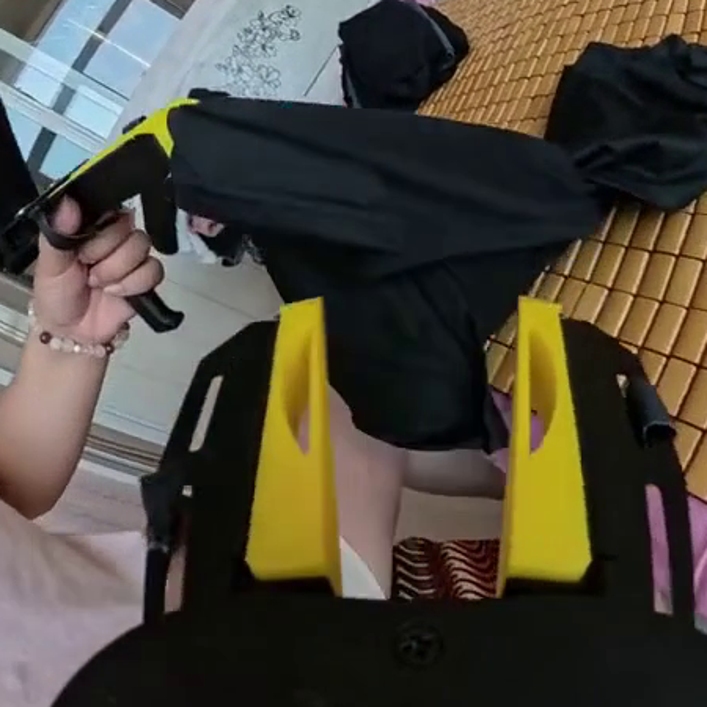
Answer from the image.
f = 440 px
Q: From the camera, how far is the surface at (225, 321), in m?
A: approximately 1.441 m
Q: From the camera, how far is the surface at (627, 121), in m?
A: approximately 0.303 m
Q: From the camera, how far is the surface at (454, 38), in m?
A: approximately 0.662 m
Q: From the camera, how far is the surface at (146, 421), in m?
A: approximately 1.437 m
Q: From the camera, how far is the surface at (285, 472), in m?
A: approximately 0.078 m
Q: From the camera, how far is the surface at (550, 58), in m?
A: approximately 0.463 m
